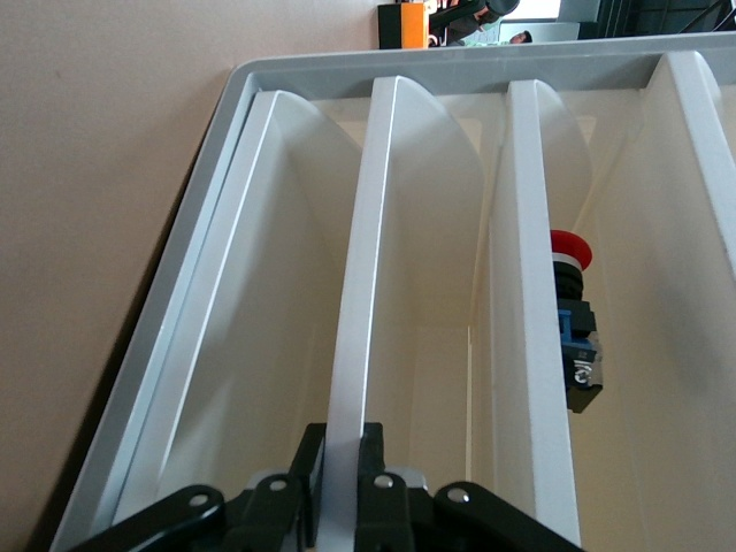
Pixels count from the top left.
**depth of the red-capped button at column 569, row 312 relative to point column 0, row 321, how much more
[mm] Number only.**
55

**Find the distance between point column 689, row 174 and the camera. [mm] Number only.**
176

**For the log: distance between point column 0, row 321 and the red-capped button at column 569, row 312 (mm)? Number only.**
190

**Camera-to-point column 685, row 372 range (mm)? Number only.**
172

**Which is closest to the camera between point column 186, row 162 and point column 445, row 533?**
point column 445, row 533

**What distance is point column 658, row 442 from the camera at (mm)? Number only.**
188

**Where along the depth axis is point column 225, row 79, counting from the camera (mm)? Number only.**
231

